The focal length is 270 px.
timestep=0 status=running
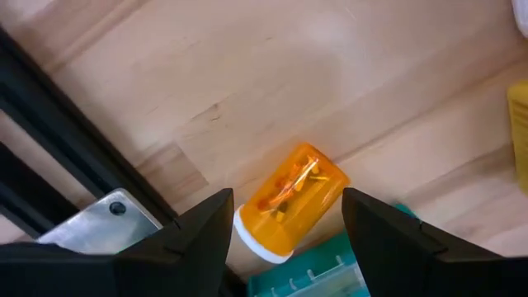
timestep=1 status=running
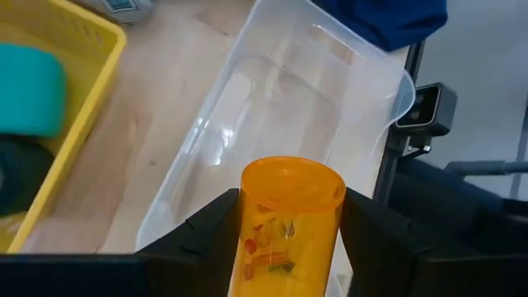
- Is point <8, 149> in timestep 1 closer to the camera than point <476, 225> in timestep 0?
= Yep
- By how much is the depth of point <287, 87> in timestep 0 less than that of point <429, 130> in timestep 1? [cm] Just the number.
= 9.5
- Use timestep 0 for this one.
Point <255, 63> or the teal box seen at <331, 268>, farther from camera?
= teal box seen at <331, 268>
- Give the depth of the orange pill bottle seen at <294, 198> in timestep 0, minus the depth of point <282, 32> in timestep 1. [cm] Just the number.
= -7.2
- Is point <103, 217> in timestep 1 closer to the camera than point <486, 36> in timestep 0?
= Nope
